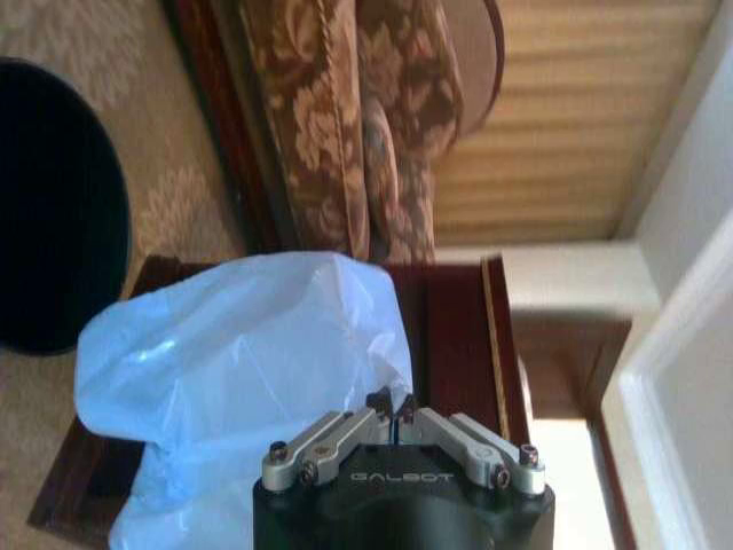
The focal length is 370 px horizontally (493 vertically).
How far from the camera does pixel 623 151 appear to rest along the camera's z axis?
9.114 feet

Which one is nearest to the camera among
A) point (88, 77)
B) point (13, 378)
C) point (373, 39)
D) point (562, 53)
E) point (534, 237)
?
point (13, 378)

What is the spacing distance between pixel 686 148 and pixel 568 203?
0.83 metres

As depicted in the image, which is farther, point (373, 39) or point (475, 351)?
point (373, 39)

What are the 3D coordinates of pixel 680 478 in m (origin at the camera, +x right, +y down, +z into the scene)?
(2.245, 1.082, 2.673)

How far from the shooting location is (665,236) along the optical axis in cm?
252.9

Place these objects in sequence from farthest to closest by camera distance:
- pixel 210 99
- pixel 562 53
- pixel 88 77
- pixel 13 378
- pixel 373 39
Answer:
1. pixel 562 53
2. pixel 373 39
3. pixel 210 99
4. pixel 88 77
5. pixel 13 378

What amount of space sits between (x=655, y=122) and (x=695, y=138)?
0.37 metres

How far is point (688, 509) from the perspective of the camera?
2590 mm

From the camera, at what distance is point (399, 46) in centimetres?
146.5

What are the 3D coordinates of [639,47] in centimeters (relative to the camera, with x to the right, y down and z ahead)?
(169.1, -109.5, 232.2)

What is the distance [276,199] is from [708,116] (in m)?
2.58

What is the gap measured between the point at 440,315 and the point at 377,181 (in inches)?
25.13

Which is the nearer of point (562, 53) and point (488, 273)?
point (488, 273)

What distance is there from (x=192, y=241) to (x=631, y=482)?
3.28m

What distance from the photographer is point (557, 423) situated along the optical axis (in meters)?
3.09

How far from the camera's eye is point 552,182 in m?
2.98

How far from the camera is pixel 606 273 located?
2.65m

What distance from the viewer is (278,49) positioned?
0.82m

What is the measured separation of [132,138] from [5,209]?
0.42 metres

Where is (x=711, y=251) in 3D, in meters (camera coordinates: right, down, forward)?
(2.016, -0.124, 2.183)

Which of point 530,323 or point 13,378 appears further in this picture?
point 530,323

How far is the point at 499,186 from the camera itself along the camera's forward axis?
3064 millimetres
